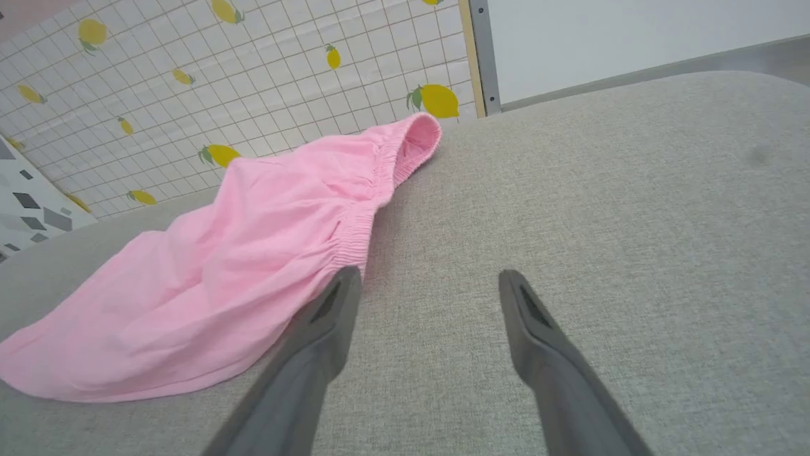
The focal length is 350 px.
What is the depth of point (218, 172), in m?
0.968
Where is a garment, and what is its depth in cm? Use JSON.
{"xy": [172, 319], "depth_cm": 20.5}
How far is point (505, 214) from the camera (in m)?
0.240
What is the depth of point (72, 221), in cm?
109.9
